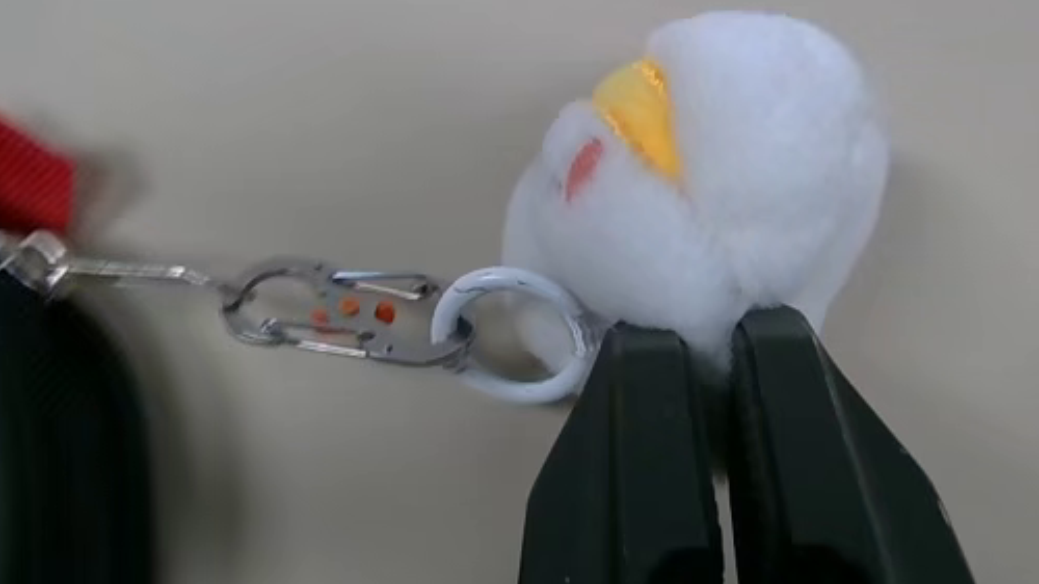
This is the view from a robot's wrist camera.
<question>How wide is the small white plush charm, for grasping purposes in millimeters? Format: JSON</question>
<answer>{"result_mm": 39}</answer>
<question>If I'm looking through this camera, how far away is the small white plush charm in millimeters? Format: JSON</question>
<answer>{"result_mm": 90}</answer>
